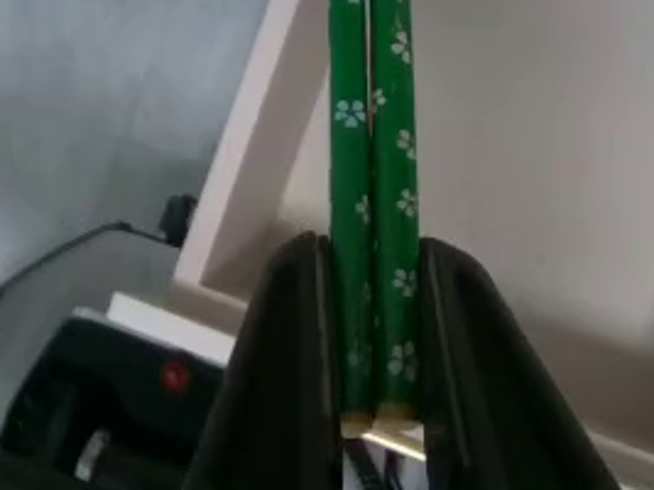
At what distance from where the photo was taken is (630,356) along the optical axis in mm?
573

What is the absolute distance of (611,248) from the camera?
1.886ft

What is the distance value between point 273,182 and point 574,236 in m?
0.219

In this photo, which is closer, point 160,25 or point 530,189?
point 530,189

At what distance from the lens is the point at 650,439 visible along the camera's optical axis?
0.536m

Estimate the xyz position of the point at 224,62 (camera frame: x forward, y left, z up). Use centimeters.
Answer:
(96.9, 12.4, 21.8)

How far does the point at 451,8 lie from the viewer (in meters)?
0.591

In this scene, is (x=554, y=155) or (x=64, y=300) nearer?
(x=554, y=155)

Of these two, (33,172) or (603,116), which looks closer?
(603,116)

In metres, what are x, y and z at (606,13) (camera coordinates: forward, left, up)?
(0.571, -0.195, 0.162)

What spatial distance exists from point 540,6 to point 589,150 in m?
0.109

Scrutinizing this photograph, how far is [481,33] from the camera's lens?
58.7cm

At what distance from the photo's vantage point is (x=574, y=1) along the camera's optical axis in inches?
22.66

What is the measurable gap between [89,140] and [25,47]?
14.9cm

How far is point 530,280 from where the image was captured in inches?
23.06

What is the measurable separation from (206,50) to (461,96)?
1.547 feet

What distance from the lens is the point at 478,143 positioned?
0.588 m
